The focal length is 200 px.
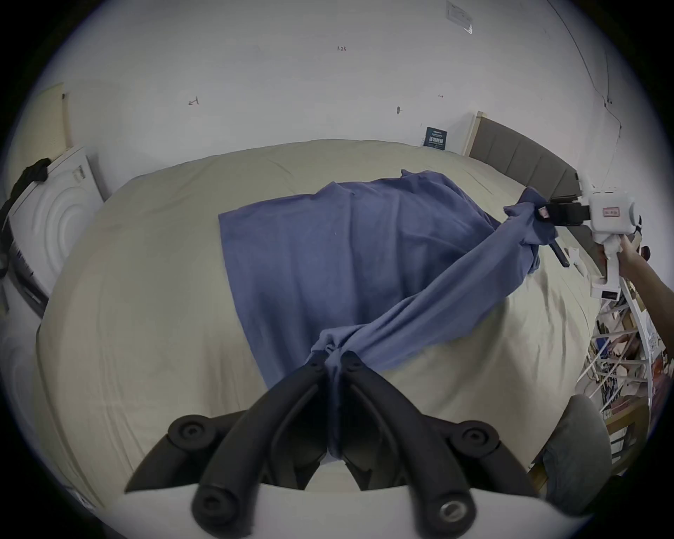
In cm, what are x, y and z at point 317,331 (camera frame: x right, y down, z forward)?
(-2.1, 6.6, 20.5)

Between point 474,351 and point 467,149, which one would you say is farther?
point 467,149

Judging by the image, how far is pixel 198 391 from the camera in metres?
0.148

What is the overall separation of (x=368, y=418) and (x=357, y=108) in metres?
1.069

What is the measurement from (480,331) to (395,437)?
24.7cm

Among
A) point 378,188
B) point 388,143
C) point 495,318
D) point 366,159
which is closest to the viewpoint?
point 495,318

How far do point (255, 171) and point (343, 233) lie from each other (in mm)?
368

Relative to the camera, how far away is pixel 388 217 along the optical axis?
1.105 feet

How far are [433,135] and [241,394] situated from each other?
138.6 centimetres

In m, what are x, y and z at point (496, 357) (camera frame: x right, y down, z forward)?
(0.211, 0.116, 0.193)

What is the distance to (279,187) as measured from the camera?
407mm

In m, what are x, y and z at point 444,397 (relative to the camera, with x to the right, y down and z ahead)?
(0.115, 0.137, 0.165)

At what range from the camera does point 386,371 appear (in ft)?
0.607

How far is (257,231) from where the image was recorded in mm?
298

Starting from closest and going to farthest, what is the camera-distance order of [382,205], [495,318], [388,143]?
[495,318] < [382,205] < [388,143]

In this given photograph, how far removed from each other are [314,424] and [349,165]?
59.3cm

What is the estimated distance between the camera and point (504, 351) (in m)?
0.197

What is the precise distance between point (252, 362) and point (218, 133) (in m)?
0.928

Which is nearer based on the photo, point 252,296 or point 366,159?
point 252,296

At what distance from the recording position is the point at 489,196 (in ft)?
1.740

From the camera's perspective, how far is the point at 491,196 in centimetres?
53.5

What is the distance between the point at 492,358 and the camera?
0.192 meters
